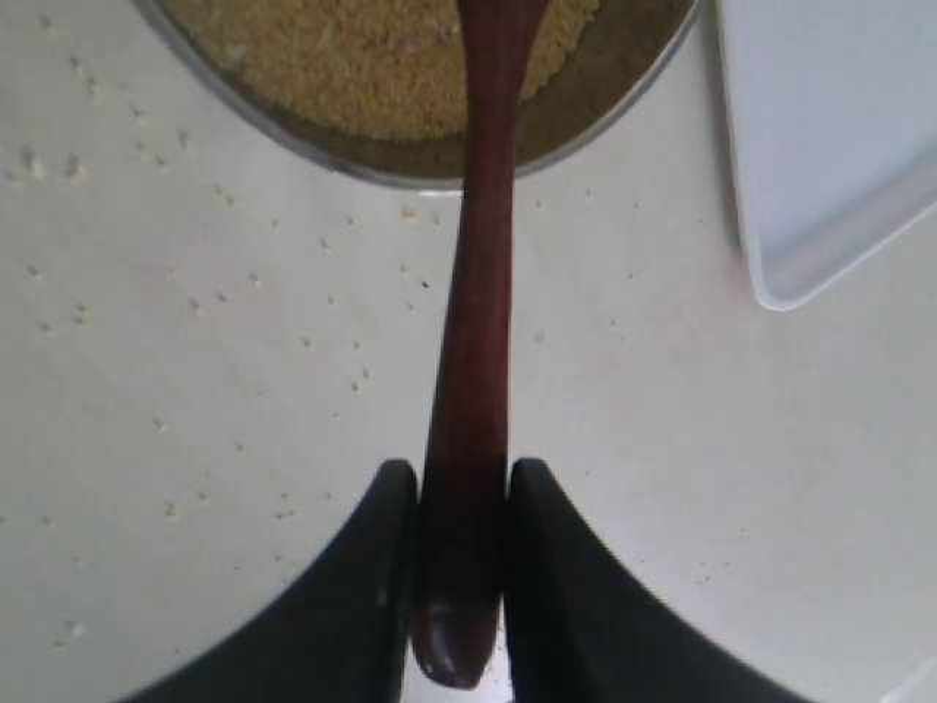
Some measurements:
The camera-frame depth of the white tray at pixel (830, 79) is 29.6 centimeters.
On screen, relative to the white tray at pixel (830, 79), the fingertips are lower.
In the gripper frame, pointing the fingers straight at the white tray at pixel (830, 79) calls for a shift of 15.1 centimeters right and 6.0 centimeters up.
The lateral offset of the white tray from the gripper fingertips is 15.1 centimeters right.
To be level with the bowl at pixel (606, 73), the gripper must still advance 8.1 centimeters.
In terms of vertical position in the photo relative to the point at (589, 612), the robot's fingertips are further up.
